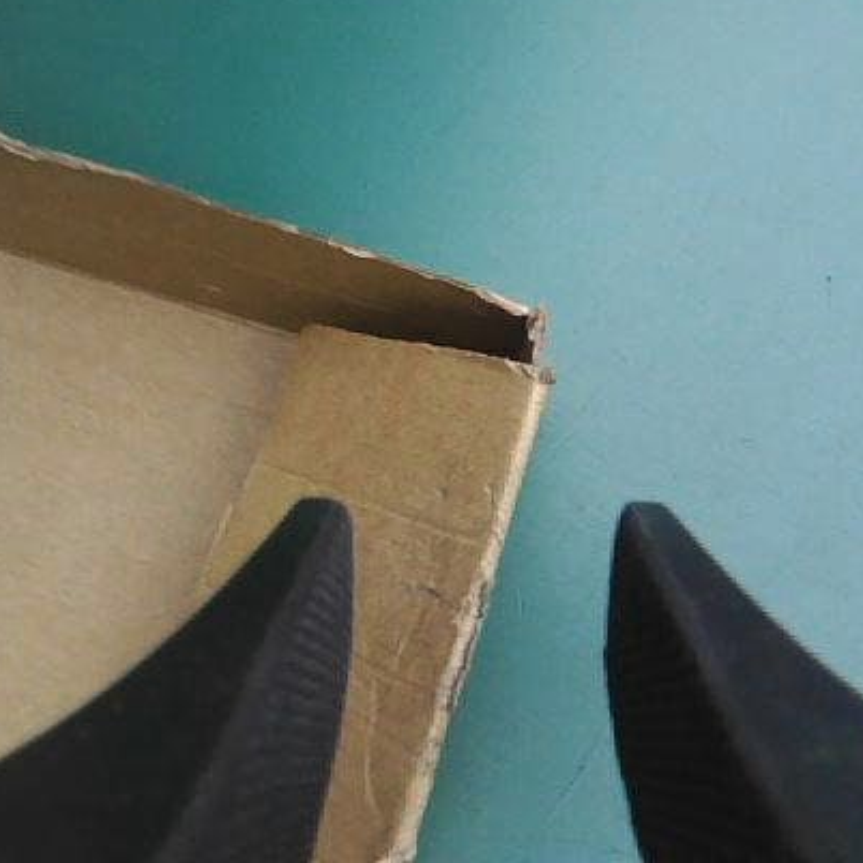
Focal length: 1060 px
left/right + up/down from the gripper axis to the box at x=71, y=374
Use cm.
It's 13.8cm to the left and 8.0cm down.
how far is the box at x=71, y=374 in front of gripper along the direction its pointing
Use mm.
228mm along the approach axis.
